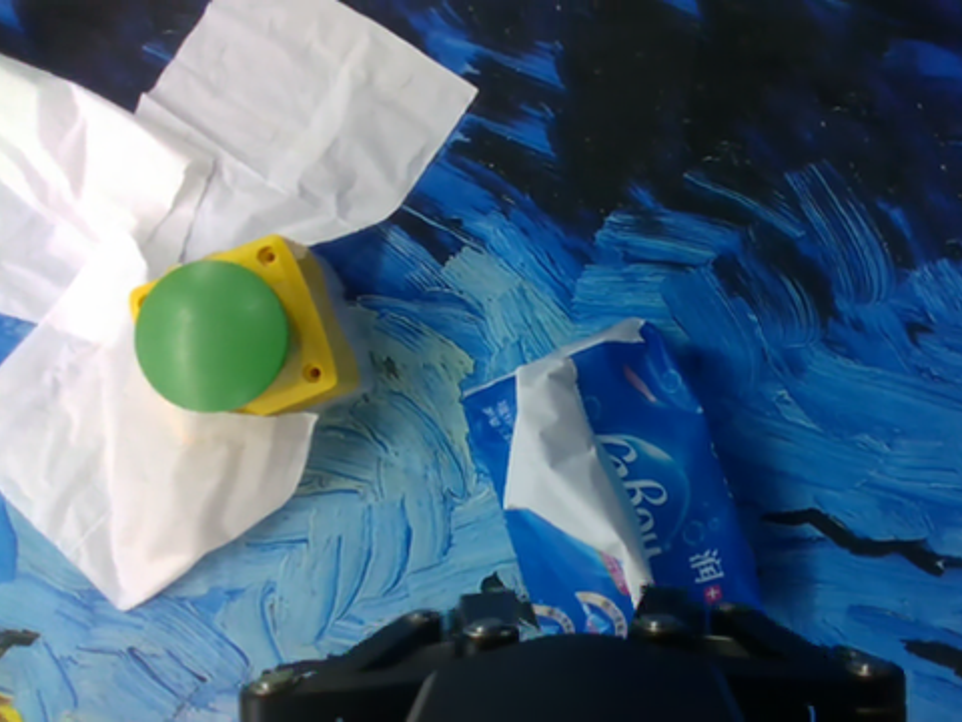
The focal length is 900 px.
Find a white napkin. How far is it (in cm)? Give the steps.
Pixel: (295, 91)
Opposite edges: (173, 62), (390, 213)
Span in pixels = √((390 - 173)² + (213 - 62)²) = 264 px
Physical span ≈ 13.2 cm
Depth = focal length × physical span / span in pixels = 900 × 13.2 / 264 = 45.0 cm
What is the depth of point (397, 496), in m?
0.428
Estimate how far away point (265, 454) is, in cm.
38.5
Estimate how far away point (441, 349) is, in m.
0.433
